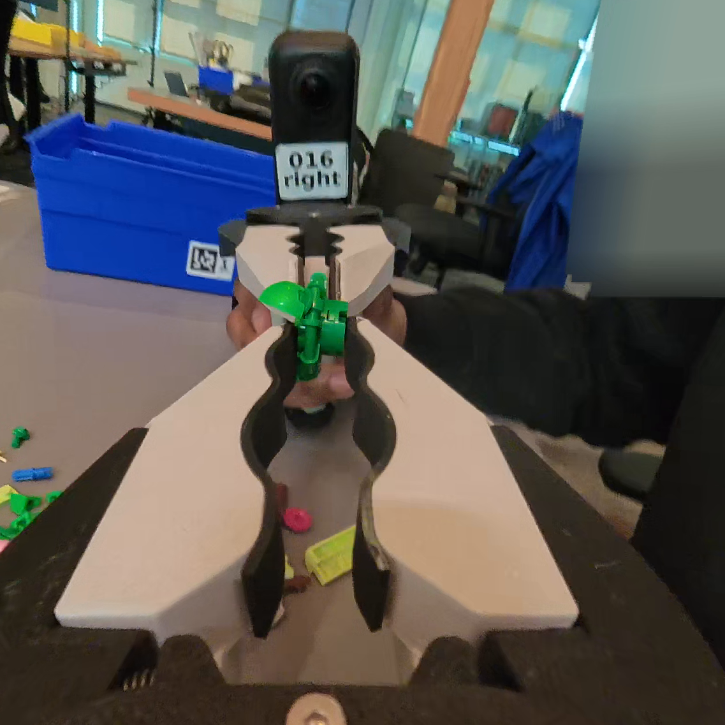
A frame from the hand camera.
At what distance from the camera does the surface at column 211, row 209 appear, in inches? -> 16.7 in
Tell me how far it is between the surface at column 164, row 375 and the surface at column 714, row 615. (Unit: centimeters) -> 32.4 cm
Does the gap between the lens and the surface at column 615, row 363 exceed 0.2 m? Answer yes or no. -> Yes
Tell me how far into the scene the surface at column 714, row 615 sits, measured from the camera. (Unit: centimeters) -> 24.9 cm
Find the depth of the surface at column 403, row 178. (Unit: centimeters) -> 265.5 cm
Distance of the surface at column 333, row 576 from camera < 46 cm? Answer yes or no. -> Yes
